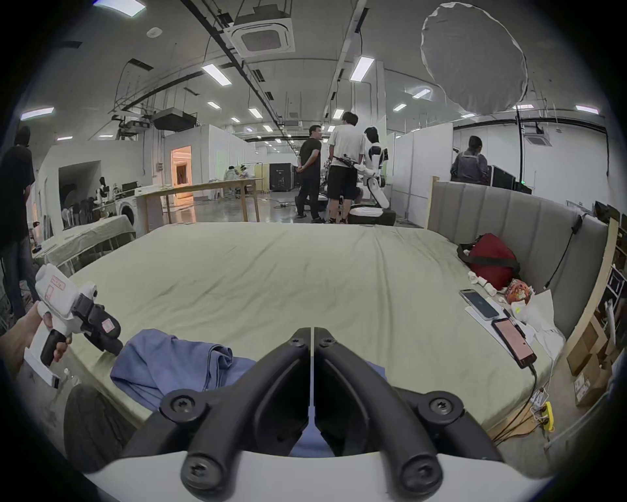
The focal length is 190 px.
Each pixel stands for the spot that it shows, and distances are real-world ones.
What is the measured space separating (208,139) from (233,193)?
237.9 centimetres

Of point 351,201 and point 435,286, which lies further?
point 351,201

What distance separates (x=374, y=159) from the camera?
2199 millimetres

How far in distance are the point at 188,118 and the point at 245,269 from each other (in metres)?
7.756

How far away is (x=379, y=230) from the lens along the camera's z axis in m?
1.051

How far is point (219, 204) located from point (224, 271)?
19.414ft

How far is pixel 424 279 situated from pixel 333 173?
2196mm

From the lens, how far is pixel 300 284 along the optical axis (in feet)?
1.639

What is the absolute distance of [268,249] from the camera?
2.415 feet

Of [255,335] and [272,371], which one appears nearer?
[272,371]

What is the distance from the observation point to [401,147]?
10.354ft

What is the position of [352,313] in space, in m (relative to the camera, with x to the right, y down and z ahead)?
(0.087, 0.139, 0.392)

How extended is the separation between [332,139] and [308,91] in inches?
236.10

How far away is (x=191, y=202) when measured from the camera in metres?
5.977

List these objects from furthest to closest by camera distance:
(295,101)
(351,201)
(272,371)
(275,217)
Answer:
(295,101)
(275,217)
(351,201)
(272,371)

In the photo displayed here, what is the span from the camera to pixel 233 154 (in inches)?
260.29

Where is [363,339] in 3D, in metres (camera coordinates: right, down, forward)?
(0.095, 0.168, 0.321)

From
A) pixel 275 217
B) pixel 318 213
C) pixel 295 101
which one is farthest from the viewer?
pixel 295 101

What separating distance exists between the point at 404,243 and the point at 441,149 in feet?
7.825

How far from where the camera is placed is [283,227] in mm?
1043

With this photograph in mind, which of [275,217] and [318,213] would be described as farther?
[275,217]

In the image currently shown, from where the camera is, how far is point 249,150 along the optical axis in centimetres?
676.0

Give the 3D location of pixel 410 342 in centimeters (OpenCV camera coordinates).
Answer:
(19.1, 17.9, 30.4)
